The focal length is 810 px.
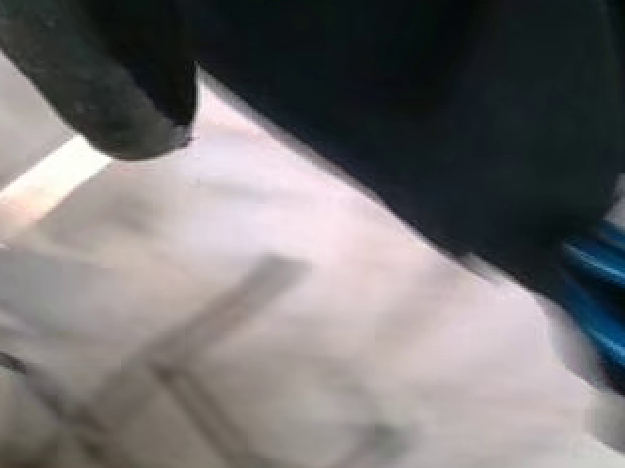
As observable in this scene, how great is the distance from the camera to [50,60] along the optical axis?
7.4cm

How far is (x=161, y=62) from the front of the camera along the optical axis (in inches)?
3.45

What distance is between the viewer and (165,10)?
8.8 centimetres

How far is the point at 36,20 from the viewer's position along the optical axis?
0.069 meters

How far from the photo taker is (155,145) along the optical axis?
9.8cm

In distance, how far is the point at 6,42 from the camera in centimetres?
7.3
